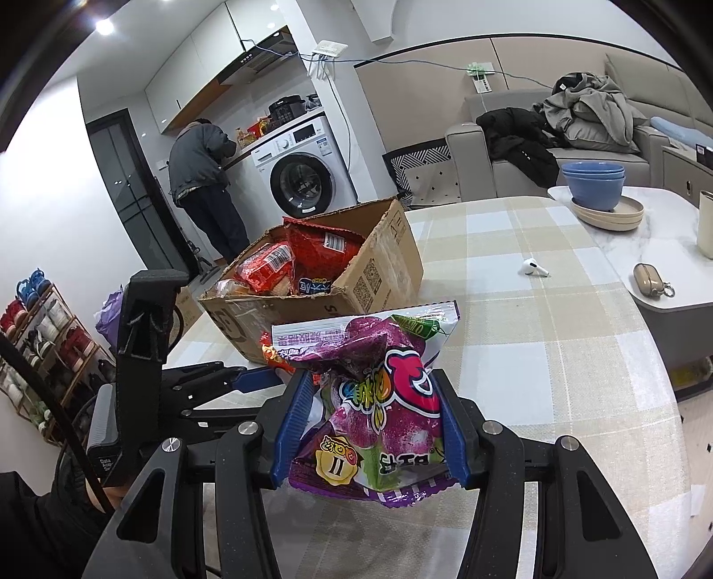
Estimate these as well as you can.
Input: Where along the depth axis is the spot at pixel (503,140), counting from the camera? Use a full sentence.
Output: Seen from the camera, the spot at pixel (503,140) lies at a depth of 1.046 meters.
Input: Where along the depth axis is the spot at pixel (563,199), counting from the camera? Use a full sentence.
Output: Seen from the camera, the spot at pixel (563,199) lies at a depth of 0.583 meters.
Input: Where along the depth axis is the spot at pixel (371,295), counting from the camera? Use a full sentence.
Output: Seen from the camera, the spot at pixel (371,295) lies at a depth of 0.200 meters.
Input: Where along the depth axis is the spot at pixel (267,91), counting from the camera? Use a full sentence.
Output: Seen from the camera, the spot at pixel (267,91) lies at a depth of 1.680 meters.
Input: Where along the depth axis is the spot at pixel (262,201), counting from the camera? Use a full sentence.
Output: Seen from the camera, the spot at pixel (262,201) lies at a depth of 1.948 meters.
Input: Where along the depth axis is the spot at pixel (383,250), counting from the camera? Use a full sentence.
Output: Seen from the camera, the spot at pixel (383,250) lies at a depth of 0.223 meters.
